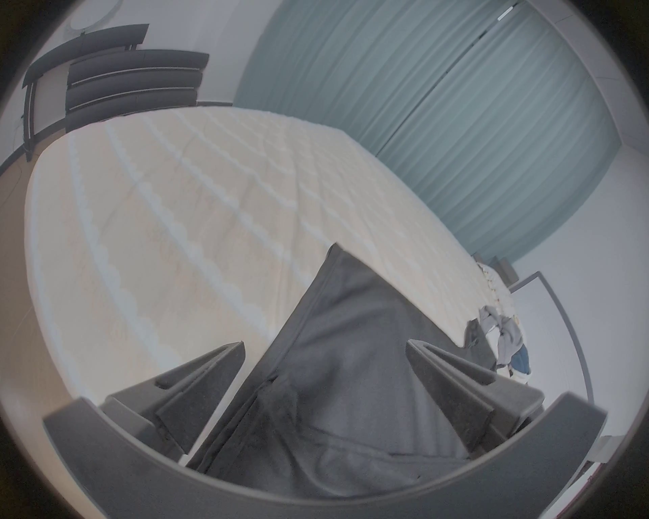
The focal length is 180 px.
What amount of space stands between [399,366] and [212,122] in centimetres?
58.6

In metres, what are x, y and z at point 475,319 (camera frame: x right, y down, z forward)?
(0.452, 0.178, 0.406)

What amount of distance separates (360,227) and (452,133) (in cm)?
138.6

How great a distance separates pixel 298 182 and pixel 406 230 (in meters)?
0.349

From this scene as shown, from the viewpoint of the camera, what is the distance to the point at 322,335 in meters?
0.171

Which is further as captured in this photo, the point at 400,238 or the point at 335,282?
the point at 400,238

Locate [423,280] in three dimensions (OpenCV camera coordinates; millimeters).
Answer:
(229, 47, 370)

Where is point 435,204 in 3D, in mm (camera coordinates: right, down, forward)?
(956, -473, 1308)

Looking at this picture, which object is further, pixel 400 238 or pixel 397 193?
pixel 397 193

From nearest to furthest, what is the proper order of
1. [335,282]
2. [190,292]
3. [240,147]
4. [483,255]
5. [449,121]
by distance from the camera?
[190,292], [335,282], [240,147], [449,121], [483,255]

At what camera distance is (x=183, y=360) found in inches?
3.84

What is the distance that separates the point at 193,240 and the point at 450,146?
5.313ft

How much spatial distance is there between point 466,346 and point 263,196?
534 mm

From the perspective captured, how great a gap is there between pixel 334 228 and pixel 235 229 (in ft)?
0.522

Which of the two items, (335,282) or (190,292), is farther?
(335,282)

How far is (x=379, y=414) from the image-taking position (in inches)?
5.68

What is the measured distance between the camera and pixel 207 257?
0.153 meters

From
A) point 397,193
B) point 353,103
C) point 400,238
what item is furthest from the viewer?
point 353,103

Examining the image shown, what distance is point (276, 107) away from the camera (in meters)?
1.356

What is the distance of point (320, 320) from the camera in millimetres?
179

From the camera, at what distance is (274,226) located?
224 millimetres

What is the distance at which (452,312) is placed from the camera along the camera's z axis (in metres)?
0.378

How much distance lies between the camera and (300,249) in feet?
0.740
